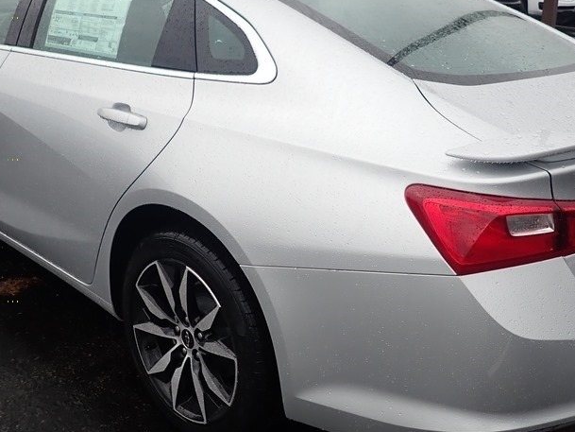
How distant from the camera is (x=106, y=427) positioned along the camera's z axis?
249cm

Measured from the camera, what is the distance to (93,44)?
2688mm

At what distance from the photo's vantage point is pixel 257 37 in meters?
2.19

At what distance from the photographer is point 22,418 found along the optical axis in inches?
98.8

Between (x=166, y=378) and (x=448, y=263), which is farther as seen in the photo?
(x=166, y=378)

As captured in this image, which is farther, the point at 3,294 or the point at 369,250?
the point at 3,294

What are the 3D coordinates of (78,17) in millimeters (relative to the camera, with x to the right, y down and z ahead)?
(-830, -790, 2800)

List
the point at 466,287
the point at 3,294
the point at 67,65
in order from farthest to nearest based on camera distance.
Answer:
the point at 3,294
the point at 67,65
the point at 466,287

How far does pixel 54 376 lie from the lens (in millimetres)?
2760

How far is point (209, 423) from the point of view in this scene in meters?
2.30

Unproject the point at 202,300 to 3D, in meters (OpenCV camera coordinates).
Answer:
(-0.27, 0.26, 2.23)

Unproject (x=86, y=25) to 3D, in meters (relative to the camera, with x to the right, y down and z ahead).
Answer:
(-0.79, -0.75, 2.75)

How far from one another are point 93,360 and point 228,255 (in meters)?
1.11

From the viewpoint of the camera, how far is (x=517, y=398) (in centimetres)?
172

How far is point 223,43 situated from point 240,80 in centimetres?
19

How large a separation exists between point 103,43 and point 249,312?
1254mm

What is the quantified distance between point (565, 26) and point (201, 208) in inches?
678

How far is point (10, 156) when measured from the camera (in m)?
2.95

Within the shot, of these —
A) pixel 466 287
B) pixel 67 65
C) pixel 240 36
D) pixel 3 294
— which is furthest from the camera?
pixel 3 294

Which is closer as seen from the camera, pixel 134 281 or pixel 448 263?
pixel 448 263

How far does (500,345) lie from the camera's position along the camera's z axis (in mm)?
1673

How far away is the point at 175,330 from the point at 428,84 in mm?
1142

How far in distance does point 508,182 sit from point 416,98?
0.38m
